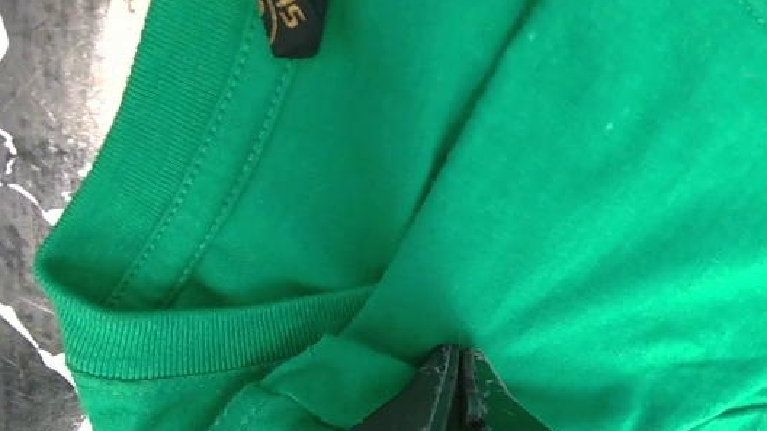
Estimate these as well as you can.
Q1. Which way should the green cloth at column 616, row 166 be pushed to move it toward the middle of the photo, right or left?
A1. left

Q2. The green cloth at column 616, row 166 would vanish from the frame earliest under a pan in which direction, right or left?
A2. left

